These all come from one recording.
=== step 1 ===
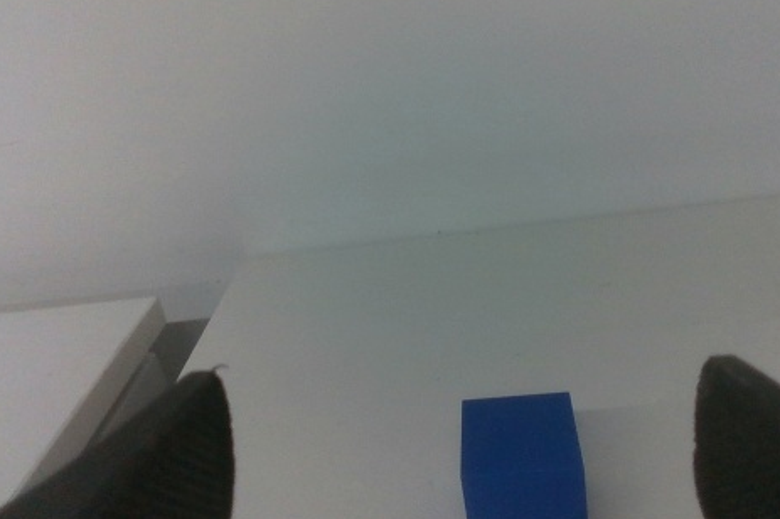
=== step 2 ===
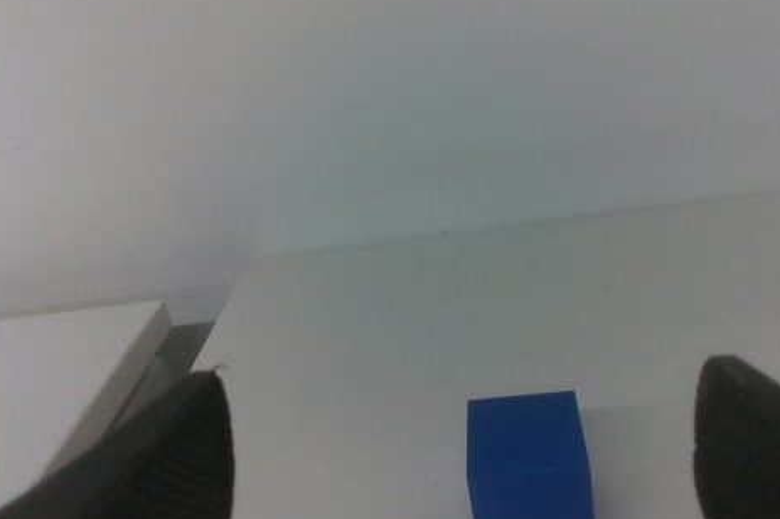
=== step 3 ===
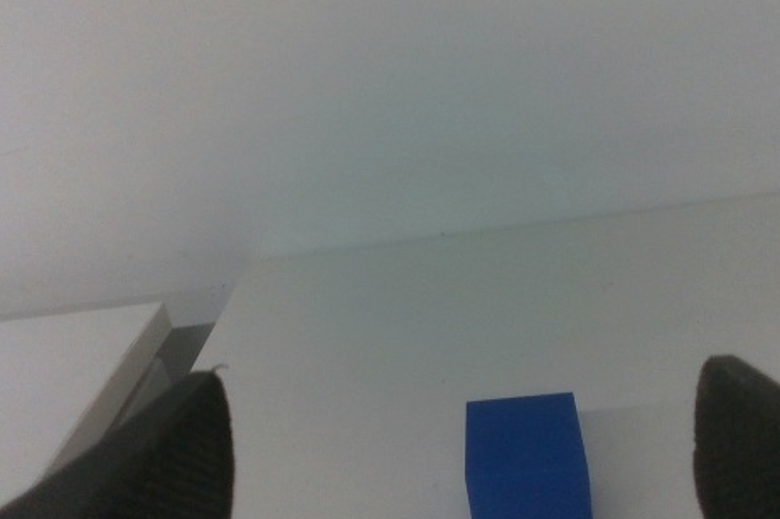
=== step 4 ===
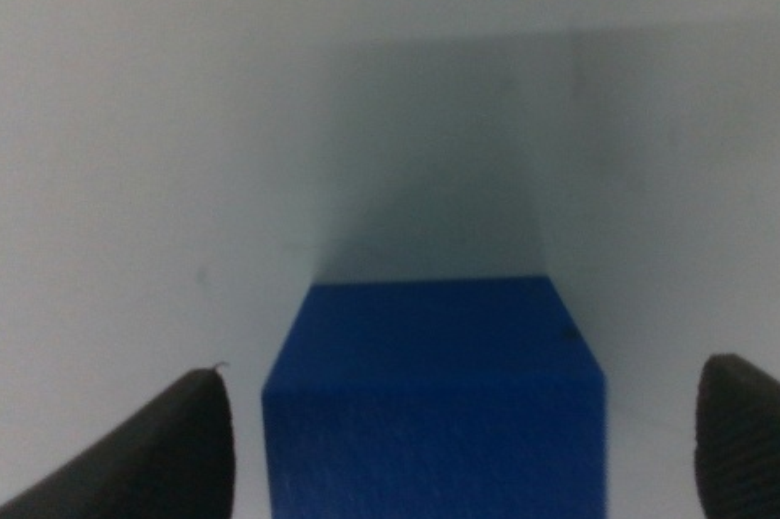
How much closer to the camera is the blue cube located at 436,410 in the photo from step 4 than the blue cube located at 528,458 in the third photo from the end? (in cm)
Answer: 20.3
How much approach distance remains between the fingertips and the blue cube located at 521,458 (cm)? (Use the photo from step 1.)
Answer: 15.8
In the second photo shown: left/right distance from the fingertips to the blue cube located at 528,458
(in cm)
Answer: right 3.3
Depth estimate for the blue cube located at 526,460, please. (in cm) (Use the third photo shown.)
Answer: 31.6
